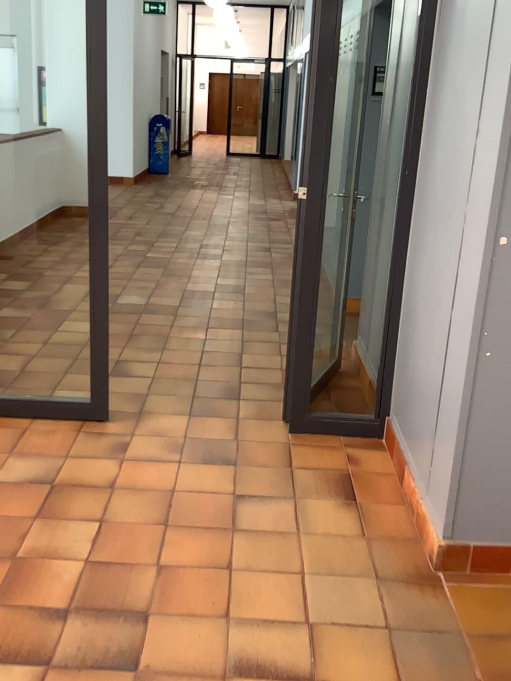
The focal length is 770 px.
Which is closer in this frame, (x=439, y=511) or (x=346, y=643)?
(x=346, y=643)

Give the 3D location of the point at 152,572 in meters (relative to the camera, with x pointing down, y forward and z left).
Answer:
(0.78, 2.61, 0.35)

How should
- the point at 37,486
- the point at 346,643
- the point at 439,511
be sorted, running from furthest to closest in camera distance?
the point at 37,486, the point at 439,511, the point at 346,643

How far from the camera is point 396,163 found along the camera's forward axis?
3.50 metres

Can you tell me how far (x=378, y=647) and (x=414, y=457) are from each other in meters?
1.03

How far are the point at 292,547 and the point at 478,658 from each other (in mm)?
736

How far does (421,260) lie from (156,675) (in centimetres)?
191

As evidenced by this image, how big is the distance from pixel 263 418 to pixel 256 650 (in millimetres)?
1718

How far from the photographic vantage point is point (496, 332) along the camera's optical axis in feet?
8.15

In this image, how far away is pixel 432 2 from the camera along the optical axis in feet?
9.88

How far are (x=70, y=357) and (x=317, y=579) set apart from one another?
2.35 metres

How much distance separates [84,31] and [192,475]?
2.52 m

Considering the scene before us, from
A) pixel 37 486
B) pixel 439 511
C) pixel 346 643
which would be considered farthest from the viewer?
pixel 37 486

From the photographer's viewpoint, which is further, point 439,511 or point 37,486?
point 37,486

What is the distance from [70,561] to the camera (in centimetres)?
263

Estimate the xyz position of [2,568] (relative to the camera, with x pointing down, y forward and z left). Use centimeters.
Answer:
(76, 256, 84)

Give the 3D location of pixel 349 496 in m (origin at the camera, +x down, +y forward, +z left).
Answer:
(0.64, 3.18, -0.38)

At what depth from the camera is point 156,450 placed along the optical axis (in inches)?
137

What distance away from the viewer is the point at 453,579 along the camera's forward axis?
2.68 metres

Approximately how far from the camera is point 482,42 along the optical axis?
2489mm

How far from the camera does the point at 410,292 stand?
11.1ft

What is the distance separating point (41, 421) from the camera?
368cm
